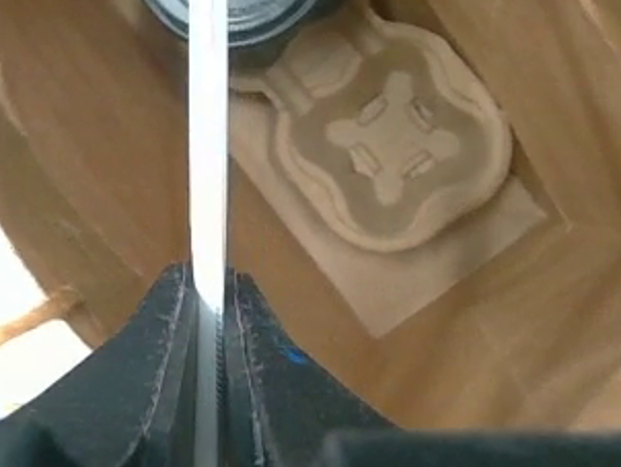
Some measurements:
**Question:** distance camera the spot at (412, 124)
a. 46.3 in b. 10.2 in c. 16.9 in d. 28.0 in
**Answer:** c.

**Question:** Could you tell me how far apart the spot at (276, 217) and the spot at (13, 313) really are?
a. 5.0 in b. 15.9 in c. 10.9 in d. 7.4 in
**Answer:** d.

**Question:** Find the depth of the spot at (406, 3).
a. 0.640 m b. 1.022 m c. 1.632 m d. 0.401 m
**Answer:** d.

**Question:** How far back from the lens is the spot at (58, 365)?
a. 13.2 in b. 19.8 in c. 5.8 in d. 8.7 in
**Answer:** b.

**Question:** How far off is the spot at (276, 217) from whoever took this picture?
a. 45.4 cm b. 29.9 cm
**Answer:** a.

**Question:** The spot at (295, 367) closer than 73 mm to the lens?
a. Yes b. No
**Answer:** b.

